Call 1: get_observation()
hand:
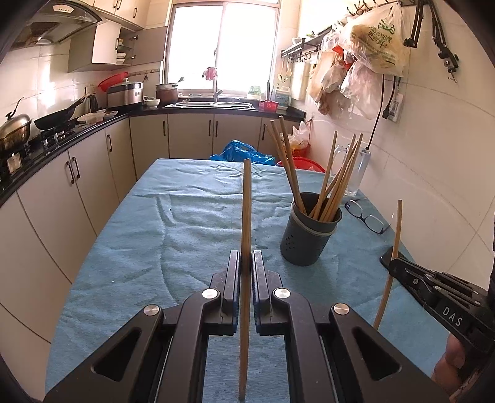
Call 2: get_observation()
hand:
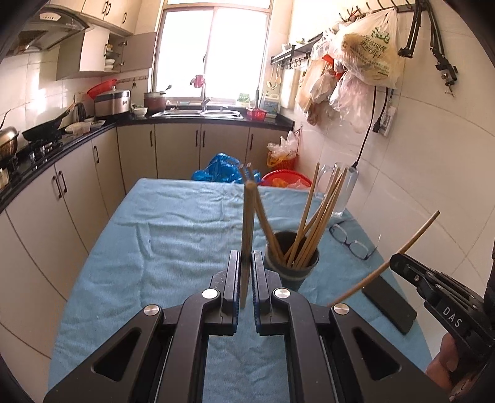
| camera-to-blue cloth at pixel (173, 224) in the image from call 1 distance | 0.347 m |
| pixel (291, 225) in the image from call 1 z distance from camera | 0.287 m |
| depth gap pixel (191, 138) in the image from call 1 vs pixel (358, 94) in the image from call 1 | 0.818 m |
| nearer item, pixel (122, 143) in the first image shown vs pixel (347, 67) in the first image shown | pixel (347, 67) in the first image shown |
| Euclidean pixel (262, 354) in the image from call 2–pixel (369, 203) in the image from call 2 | 0.649 m |
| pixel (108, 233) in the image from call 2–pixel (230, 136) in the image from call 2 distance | 1.203 m |
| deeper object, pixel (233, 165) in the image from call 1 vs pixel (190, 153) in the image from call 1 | pixel (190, 153) in the image from call 1 |
